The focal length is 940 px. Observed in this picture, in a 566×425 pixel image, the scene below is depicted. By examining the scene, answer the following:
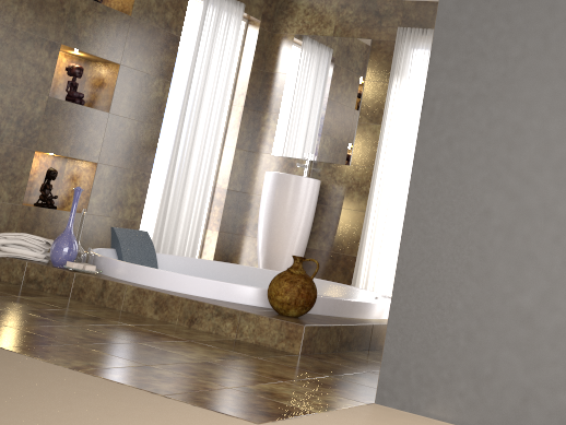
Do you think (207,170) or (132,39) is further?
(207,170)

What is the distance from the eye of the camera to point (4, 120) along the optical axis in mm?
6095

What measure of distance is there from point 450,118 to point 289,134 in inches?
193

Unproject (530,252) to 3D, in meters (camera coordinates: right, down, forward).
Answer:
(0.81, 0.13, 3.11)

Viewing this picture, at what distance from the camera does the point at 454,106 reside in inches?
130

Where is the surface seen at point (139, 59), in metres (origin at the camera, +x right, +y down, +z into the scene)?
(-1.06, -1.13, 7.01)

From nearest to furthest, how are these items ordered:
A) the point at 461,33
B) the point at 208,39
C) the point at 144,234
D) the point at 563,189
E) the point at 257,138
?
the point at 563,189 < the point at 461,33 < the point at 144,234 < the point at 208,39 < the point at 257,138

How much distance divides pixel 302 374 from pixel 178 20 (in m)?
4.23

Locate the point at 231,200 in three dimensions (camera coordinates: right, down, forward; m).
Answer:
(-0.44, -0.12, 8.27)

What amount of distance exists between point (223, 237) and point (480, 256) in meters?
5.20

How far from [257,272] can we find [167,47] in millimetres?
1958

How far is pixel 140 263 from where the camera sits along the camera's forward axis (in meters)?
6.03

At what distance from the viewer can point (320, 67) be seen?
8063 millimetres

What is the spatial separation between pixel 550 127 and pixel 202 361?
5.01ft

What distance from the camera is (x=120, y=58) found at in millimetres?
6845

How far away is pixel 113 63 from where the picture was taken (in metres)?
6.89

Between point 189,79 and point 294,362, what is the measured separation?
3.90 metres

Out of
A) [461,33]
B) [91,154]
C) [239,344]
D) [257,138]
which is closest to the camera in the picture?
[461,33]

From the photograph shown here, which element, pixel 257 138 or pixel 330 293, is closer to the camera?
pixel 330 293

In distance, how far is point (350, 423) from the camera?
2.96 meters

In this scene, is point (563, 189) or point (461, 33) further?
point (461, 33)

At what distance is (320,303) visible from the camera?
4836 mm

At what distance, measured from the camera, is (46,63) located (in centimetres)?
628
